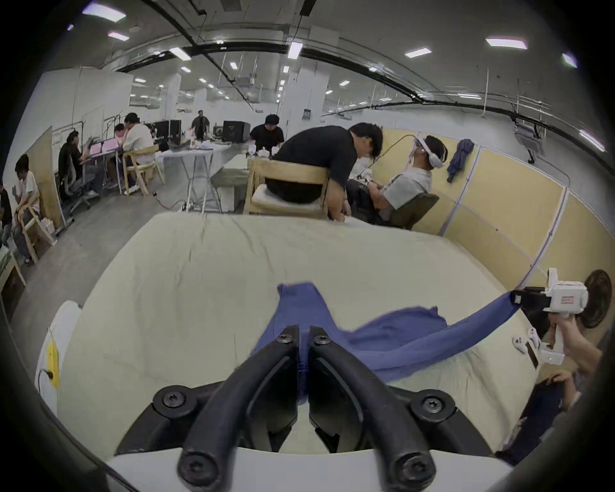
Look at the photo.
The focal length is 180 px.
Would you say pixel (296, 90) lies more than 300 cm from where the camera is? yes
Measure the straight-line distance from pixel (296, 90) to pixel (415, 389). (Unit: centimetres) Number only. 685.8
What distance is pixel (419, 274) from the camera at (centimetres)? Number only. 65.5
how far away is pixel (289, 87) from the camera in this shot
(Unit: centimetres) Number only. 439.1
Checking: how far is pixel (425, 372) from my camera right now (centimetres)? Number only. 31.8
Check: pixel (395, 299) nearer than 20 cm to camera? no
